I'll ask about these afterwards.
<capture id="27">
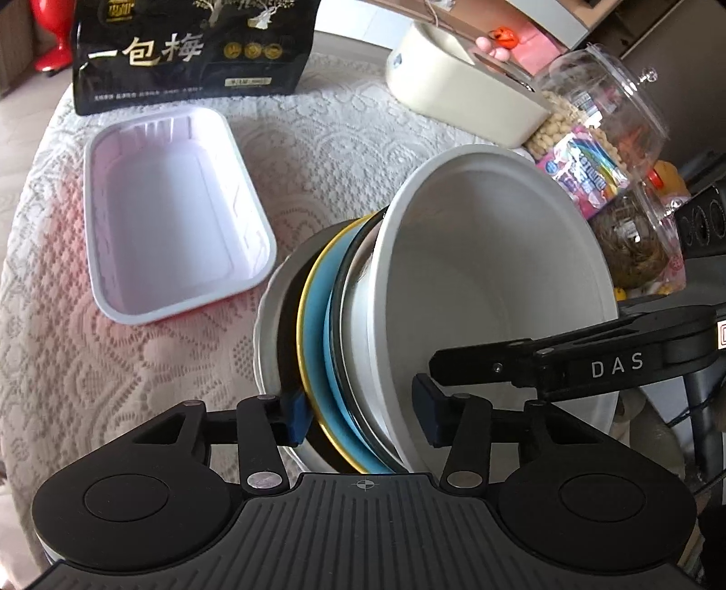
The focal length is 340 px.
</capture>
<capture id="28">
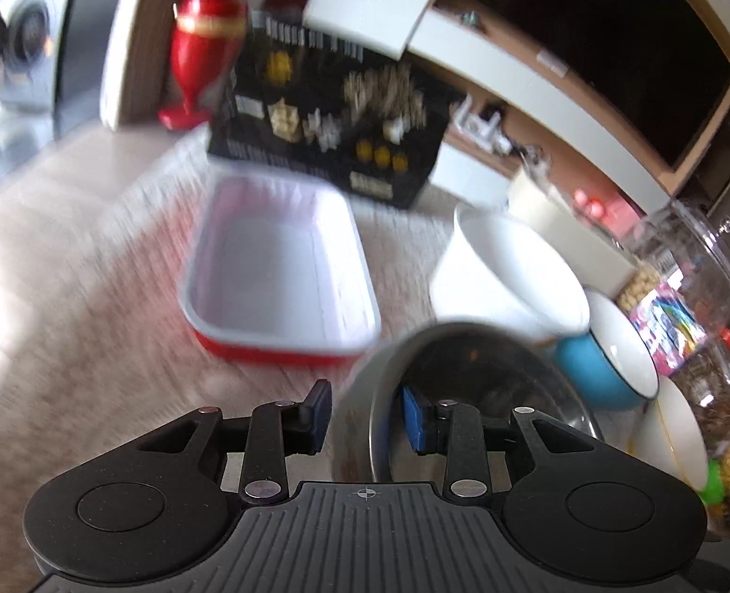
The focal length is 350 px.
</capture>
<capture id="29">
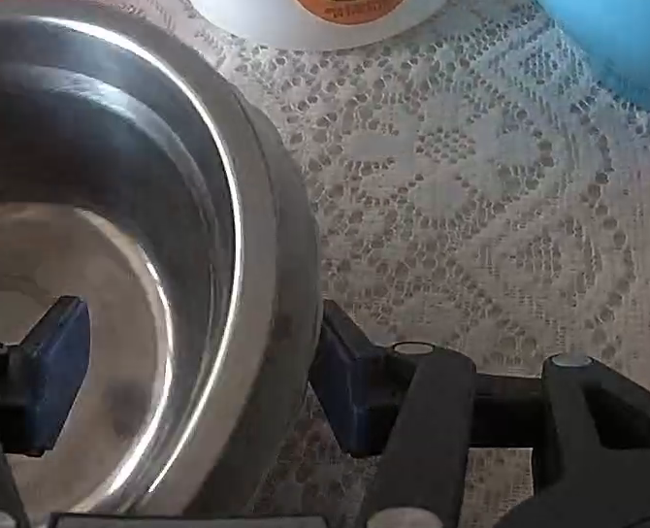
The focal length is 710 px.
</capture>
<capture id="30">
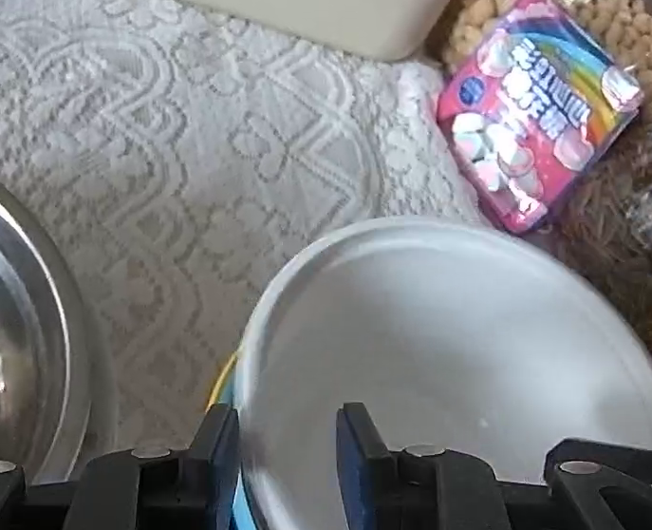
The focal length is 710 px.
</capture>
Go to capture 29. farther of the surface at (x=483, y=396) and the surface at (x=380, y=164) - the surface at (x=380, y=164)
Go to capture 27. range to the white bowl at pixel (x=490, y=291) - 174mm
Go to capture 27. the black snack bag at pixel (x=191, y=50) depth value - 215mm
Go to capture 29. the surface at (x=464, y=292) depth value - 197mm
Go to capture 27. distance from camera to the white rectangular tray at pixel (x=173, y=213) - 219mm
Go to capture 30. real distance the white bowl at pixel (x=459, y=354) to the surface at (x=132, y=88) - 286mm
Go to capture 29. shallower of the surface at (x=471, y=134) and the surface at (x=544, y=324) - the surface at (x=544, y=324)
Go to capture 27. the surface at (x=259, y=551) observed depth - 40mm
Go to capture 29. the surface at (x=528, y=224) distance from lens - 206mm
